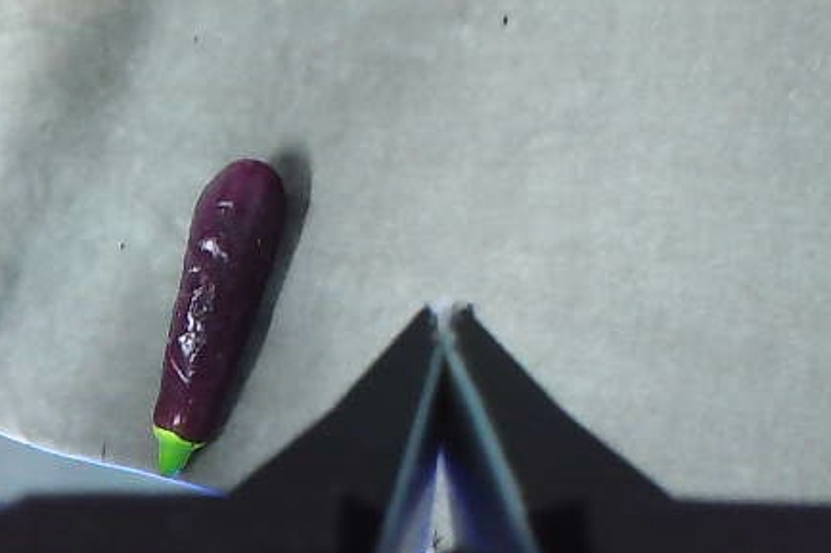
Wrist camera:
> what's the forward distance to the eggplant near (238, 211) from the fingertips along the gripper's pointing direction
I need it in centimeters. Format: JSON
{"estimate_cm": 28.9}
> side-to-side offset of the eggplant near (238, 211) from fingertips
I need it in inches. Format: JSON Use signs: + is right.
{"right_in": -4.3}
